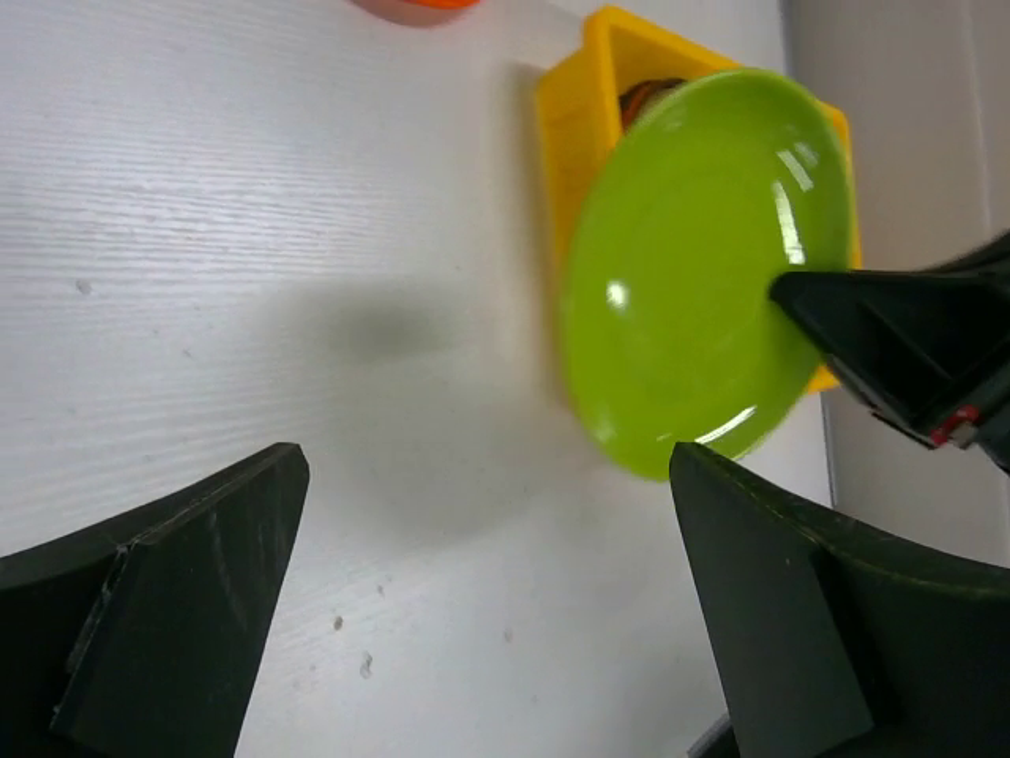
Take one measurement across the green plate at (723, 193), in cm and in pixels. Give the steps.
Physical span ~ 14.8 cm
Opposite edges: (645, 476), (761, 71)
Span in pixels = sqrt((761 - 645)**2 + (476 - 71)**2) = 421 px
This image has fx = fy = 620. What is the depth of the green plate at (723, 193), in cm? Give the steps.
Distance = focal length * physical span / span in pixels = 620 * 14.8 / 421 = 21.8 cm
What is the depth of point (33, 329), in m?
0.209
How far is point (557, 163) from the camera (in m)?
0.369
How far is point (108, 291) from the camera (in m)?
0.224
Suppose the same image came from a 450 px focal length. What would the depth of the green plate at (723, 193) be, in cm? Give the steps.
Distance = focal length * physical span / span in pixels = 450 * 14.8 / 421 = 15.8 cm
